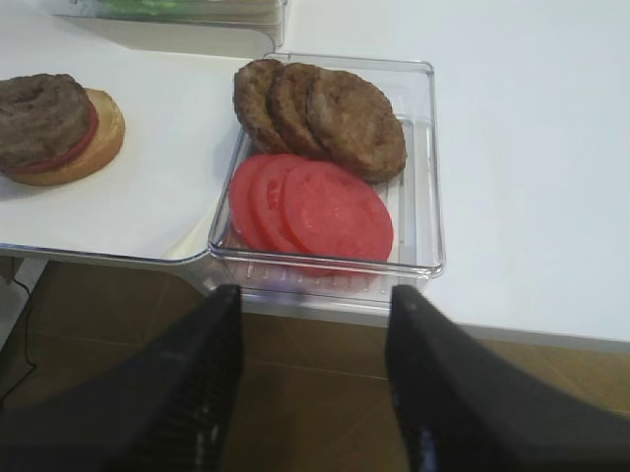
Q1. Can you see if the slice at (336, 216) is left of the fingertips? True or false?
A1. False.

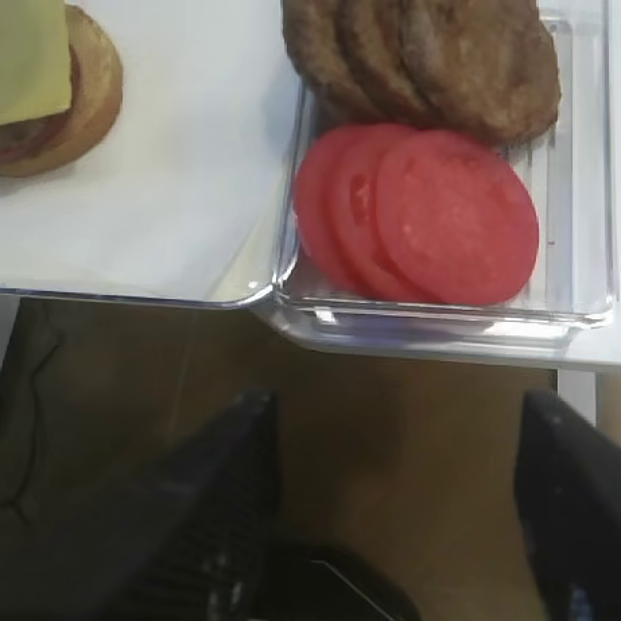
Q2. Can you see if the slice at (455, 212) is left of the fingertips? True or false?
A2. False.

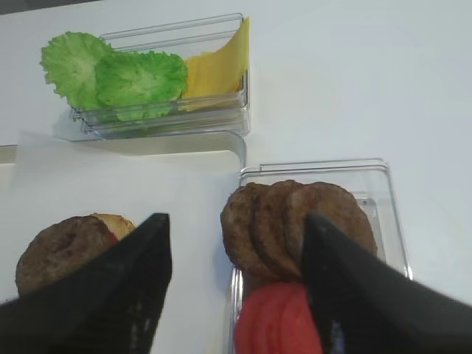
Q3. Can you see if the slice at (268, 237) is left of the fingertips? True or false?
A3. False.

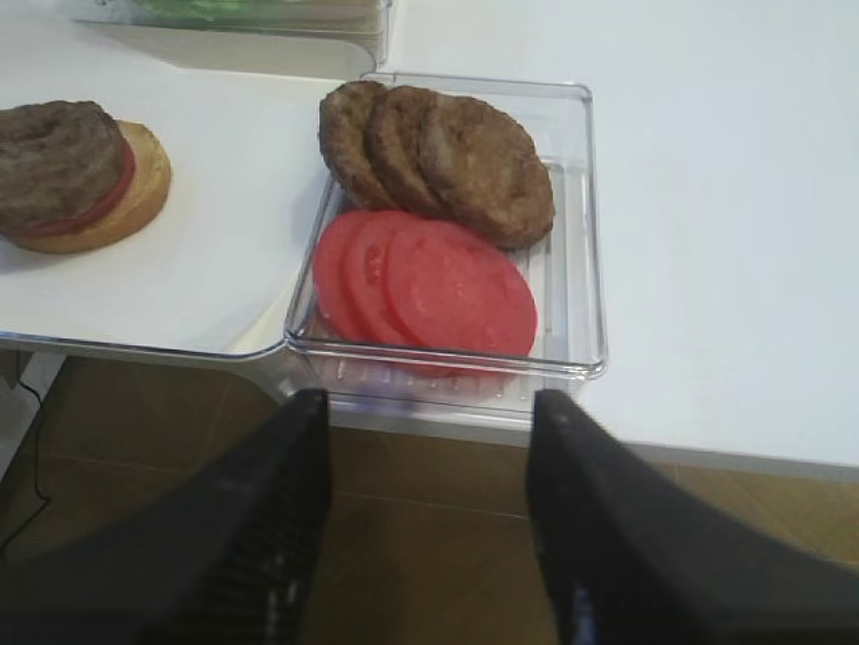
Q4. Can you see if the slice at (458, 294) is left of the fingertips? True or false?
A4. False.

